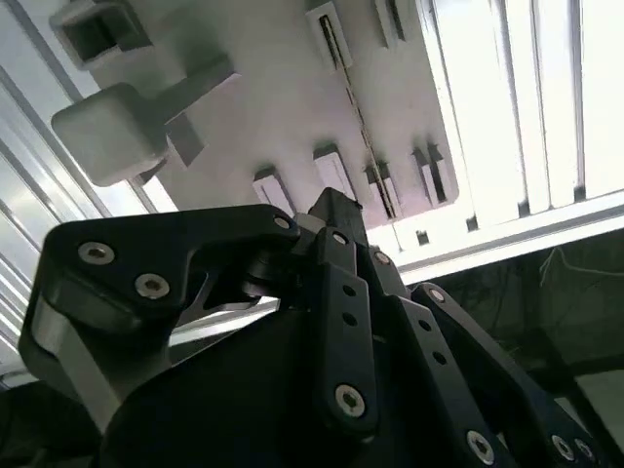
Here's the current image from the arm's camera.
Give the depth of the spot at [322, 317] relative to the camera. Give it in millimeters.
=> 82 mm
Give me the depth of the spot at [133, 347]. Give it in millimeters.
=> 73 mm
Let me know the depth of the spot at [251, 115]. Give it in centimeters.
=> 26.2 cm
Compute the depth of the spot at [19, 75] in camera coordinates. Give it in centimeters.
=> 26.2 cm
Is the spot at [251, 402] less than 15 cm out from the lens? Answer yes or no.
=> Yes
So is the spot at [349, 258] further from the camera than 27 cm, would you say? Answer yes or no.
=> No
